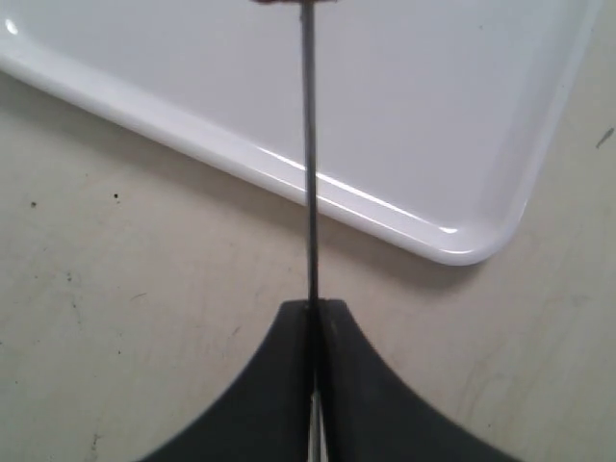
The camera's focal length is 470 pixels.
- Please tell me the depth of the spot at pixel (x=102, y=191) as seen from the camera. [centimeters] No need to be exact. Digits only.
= 21
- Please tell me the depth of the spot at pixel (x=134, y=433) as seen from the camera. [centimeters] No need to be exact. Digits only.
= 21
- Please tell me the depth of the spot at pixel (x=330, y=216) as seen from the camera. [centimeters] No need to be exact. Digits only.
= 22
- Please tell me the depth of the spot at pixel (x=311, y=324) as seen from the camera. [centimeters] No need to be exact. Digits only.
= 10
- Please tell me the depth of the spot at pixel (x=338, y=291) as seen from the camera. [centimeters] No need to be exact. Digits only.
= 22
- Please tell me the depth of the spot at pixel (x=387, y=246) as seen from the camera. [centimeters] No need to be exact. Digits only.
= 23
